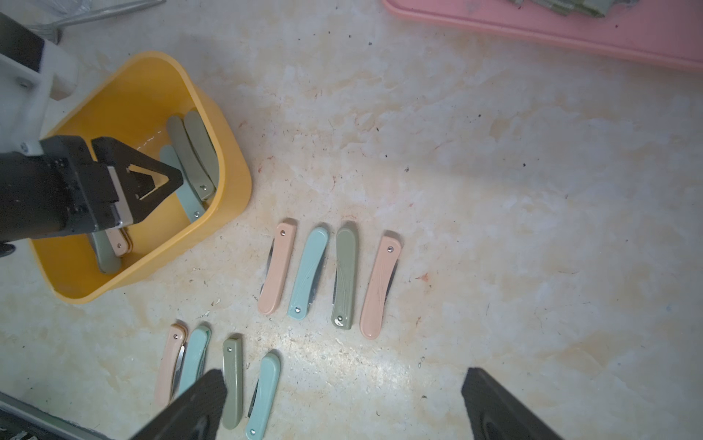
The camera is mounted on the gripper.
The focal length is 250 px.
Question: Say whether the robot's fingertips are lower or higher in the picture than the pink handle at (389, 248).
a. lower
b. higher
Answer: a.

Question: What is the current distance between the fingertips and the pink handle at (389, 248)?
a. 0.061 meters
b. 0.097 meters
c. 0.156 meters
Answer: c.

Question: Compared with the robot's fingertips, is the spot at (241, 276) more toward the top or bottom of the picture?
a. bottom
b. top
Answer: b.

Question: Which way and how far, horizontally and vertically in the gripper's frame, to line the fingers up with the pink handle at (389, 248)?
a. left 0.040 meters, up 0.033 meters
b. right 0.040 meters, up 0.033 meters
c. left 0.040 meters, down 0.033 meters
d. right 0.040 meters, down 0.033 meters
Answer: d.

